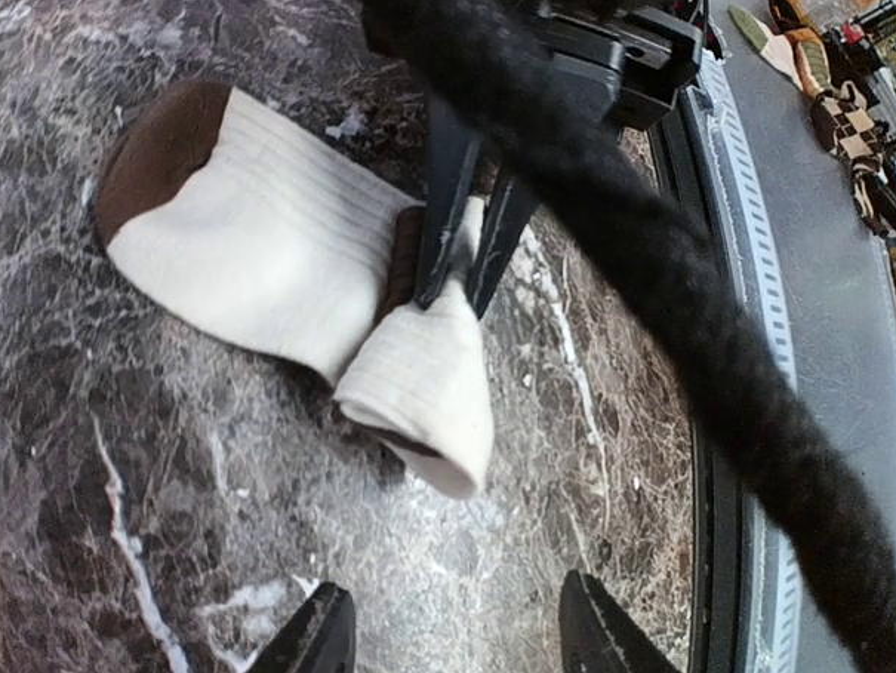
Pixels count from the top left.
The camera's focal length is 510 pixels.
Q: Please report the left/right offset of the ribbed cream fabric near (267, 252) from the gripper.
Options: 0.06 meters to the left | 0.06 meters to the right
A: 0.06 meters to the left
Q: Is the ribbed cream fabric near (267, 252) beyond where the jaws end up after a 0.1 meters advance along their pointing direction?
Options: Yes | No
A: No
